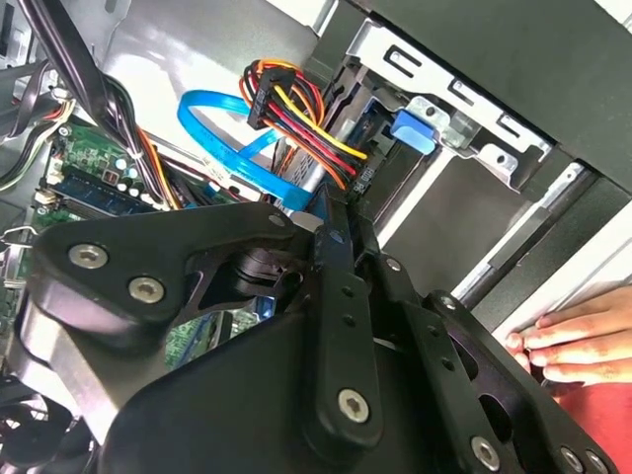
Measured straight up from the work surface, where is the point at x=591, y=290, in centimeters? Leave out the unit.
0.0

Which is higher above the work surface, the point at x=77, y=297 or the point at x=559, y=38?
point at x=77, y=297

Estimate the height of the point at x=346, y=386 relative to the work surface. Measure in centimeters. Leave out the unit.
25.9

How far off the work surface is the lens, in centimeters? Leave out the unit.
30.5

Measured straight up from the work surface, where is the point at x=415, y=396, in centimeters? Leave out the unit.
25.1

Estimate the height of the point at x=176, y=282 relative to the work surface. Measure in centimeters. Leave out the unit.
24.1

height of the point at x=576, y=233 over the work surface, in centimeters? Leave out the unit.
17.7

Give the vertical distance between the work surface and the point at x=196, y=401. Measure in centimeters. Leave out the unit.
26.3

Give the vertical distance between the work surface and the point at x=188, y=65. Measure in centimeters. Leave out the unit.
0.0

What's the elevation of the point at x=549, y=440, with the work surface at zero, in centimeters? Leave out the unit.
25.7

